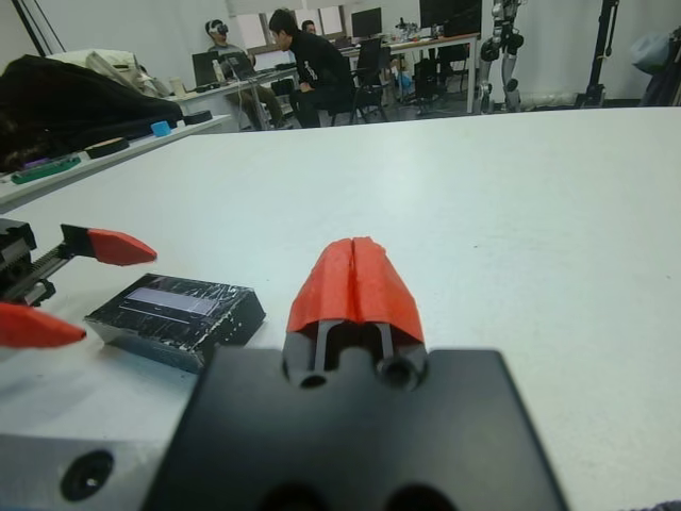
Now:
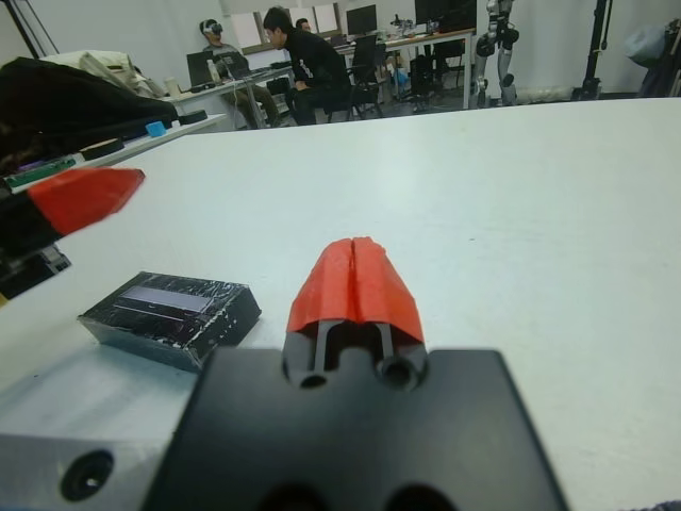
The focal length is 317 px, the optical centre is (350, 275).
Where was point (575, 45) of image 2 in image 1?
[579, 51]
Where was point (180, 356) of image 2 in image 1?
[186, 358]
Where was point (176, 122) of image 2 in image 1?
[181, 122]
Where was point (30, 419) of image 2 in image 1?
[35, 419]
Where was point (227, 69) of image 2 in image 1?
[232, 70]
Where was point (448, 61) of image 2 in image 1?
[452, 65]
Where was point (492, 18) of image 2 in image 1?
[496, 23]
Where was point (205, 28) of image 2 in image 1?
[211, 28]
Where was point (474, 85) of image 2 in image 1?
[477, 89]
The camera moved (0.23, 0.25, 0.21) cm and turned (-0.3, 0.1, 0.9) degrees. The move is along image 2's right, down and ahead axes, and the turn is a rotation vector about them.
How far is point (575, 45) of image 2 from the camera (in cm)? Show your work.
Same point in image 1: (579, 51)
Lens distortion: small
Corrected for the turn = (579, 51) rotated by (0.3, -0.1, -0.9) degrees = (575, 45)
Disparity in x = 575 - 575 = 0 px, too small to triangulate
Depth by eye ~ 254.4 cm
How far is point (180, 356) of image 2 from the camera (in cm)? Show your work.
Same point in image 1: (186, 358)
Lens distortion: small
Corrected for the turn = (186, 358) rotated by (0.3, -0.1, -0.9) degrees = (187, 359)
Disparity in x = 187 - 180 = 7 px, too small to triangulate
Depth by eye ~ 17.9 cm
